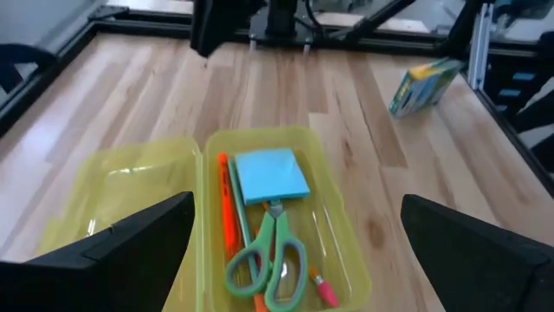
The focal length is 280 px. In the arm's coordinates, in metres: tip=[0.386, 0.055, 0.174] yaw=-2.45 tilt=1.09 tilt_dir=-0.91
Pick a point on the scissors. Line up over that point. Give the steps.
Scissors: at (275, 221)
Going straight down, the gripper lands: below the image
Gap right in the image ≈ -0.004 m
Gap up in the image ≈ 0.091 m
Image right, in the arm's axes = (cos(yaw), sin(yaw)) = (cos(-2.45), sin(-2.45)) = (-0.770, -0.638)
Image up, in the arm's axes = (-sin(yaw), cos(yaw)) = (0.638, -0.770)
Move = gap right · image right + gap up · image up = -0.004 · (-0.770, -0.638) + 0.091 · (0.638, -0.770) = (0.061, -0.068) m
New position = tip + move = (0.386, 0.055) + (0.061, -0.068) = (0.447, -0.013) m
Distance to move = √(0.061² + (-0.068)²) = 0.091 m
Already lined up (within 0.02 m)? 0.091 ≥ 0.02, so no
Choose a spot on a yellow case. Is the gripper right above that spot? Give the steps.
Yellow case: at (132, 176)
Going straight down, the gripper lands: below the image
Gap right in the image ≈ -0.179 m
Gap up in the image ≈ 0.152 m
Image right, in the arm's axes = (cos(yaw), sin(yaw)) = (cos(-2.45), sin(-2.45)) = (-0.770, -0.638)
Image up, in the arm's axes = (-sin(yaw), cos(yaw)) = (0.638, -0.770)
Move = gap right · image right + gap up · image up = -0.179 · (-0.770, -0.638) + 0.152 · (0.638, -0.770) = (0.235, -0.003) m
New position = tip + move = (0.386, 0.055) + (0.235, -0.003) = (0.621, 0.052) m
Distance to move = √(0.235² + (-0.003)²) = 0.235 m
Lined up (within 0.02 m)? 0.235 ≥ 0.02, so no
